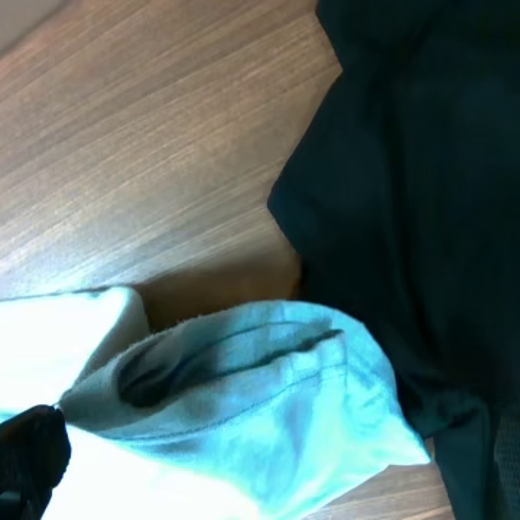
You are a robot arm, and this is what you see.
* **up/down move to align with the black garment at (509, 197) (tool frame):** 0.9 in down.
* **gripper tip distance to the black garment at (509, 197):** 11.3 in.
